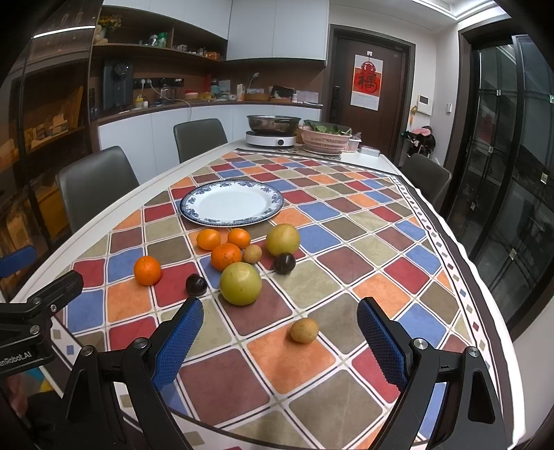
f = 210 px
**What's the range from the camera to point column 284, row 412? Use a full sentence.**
The distance from the camera to point column 284, row 412 comes out to 0.142 m.

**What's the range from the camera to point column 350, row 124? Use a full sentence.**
The distance from the camera to point column 350, row 124 comes out to 2.172 m.

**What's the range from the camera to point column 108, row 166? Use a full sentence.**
The distance from the camera to point column 108, row 166 comes out to 0.679 m.

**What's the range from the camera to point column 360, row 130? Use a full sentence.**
The distance from the camera to point column 360, row 130 comes out to 2.184 m.

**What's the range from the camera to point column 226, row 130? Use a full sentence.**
The distance from the camera to point column 226, row 130 comes out to 1.837 m.

